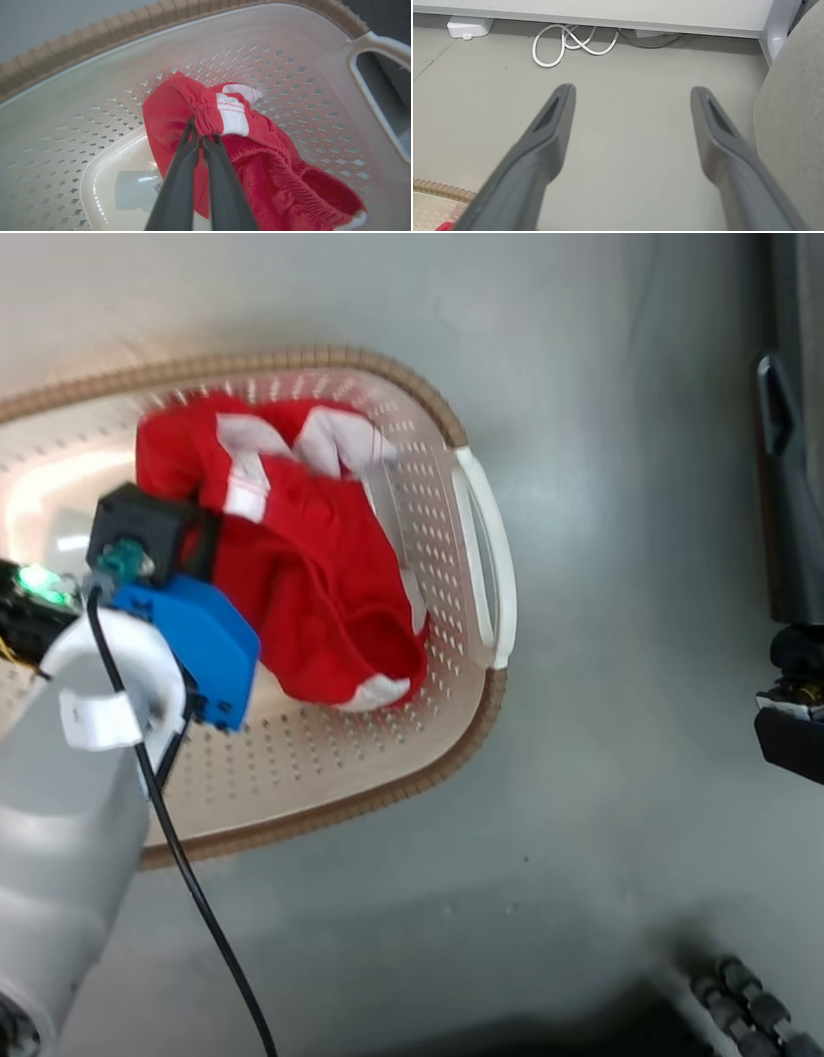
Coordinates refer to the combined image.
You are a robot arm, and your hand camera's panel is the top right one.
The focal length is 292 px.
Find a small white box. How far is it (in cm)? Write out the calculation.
Location: (469, 26)
Edges: (447, 27), (488, 30)
Size in the image = sqrt((488 - 447)**2 + (30 - 27)**2) = 41 px
Actual size ~ 10.0 cm
Depth = focal length * actual size / size in the image = 292 * 10.0 / 41 = 71.2 cm
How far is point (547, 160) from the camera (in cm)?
7.9
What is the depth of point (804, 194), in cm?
22.9
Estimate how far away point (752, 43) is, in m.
0.720
